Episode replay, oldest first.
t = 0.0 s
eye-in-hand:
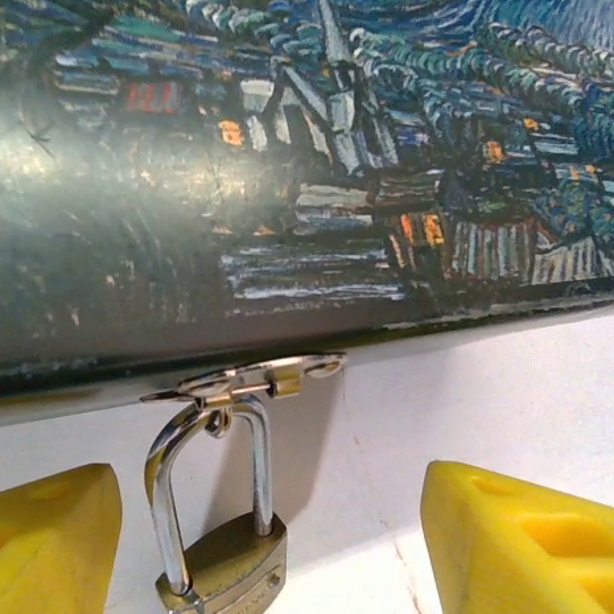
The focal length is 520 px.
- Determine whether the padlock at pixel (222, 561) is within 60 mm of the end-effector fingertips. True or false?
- true
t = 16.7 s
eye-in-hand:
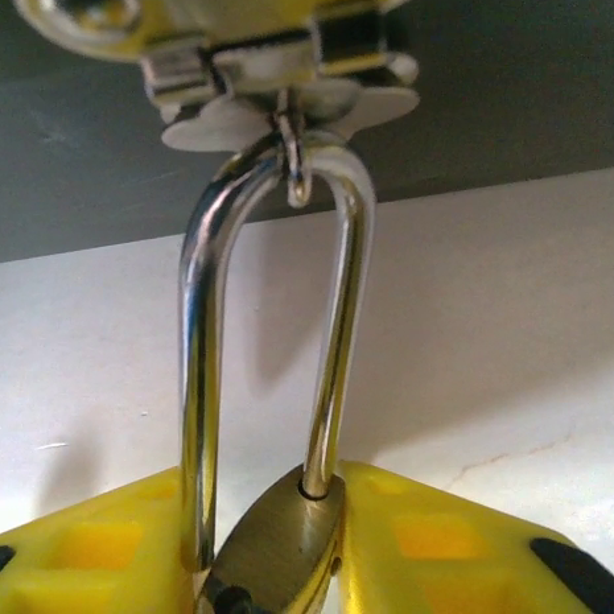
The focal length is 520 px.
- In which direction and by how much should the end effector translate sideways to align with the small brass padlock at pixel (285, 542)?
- 2 mm right
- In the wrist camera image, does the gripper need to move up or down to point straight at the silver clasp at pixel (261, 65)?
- up
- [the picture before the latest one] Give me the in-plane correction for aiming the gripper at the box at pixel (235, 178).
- 5 mm left, 57 mm up
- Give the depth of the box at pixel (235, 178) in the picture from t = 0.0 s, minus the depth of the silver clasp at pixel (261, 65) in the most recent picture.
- 21 mm
